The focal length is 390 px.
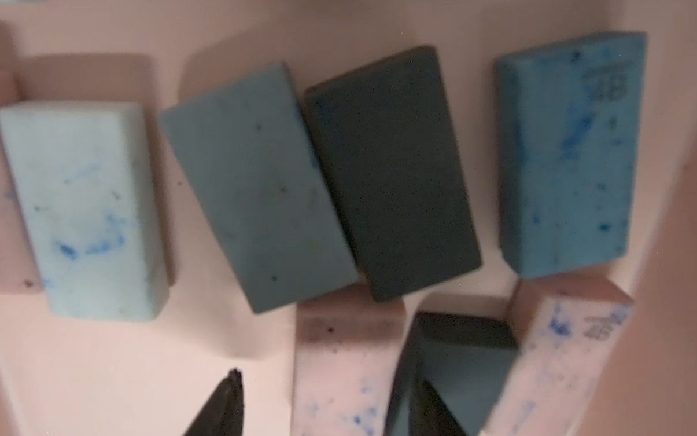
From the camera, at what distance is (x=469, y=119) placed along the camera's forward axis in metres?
0.08

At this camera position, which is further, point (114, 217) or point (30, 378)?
point (30, 378)

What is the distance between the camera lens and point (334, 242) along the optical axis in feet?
0.27

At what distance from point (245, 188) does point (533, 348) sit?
79 millimetres

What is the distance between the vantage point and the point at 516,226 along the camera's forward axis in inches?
3.41

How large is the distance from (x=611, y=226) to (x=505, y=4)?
0.162ft

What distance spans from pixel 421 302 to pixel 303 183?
48 mm

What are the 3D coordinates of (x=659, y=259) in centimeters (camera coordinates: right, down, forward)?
(7.7, 0.9, 10.2)

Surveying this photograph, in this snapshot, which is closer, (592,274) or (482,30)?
(482,30)

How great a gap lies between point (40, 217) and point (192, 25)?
48 millimetres

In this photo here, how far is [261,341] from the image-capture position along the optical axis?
0.353 feet

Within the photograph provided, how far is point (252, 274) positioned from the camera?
0.272 ft

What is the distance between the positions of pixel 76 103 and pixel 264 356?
0.242 feet

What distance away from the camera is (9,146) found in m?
0.07

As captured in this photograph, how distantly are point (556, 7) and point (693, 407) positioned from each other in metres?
0.09

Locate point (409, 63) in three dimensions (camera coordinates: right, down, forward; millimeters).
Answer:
(11, -26, 67)

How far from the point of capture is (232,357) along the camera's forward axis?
109 mm

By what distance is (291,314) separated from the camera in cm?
10.5

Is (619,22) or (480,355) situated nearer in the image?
(619,22)

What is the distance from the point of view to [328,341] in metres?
0.09

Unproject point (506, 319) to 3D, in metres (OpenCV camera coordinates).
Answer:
(0.041, 0.024, 0.107)
